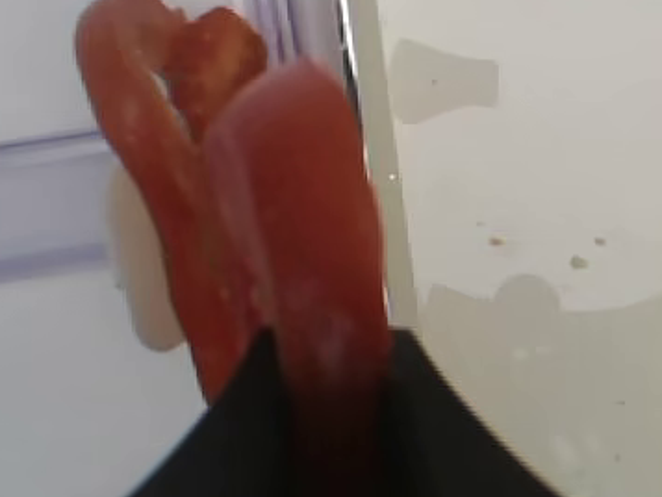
Operator: What's the distance to the tomato slice at x=290, y=338 from the camera position?
Robot: approximately 10.5 cm
Operator: The tomato slice at x=290, y=338 and the spot at x=468, y=377: distance?
Robot: approximately 14.6 cm
Operator: In this photo, does the spot at x=50, y=229 lie less than 50 cm from the point the shot was taken from? Yes or no?
Robot: yes
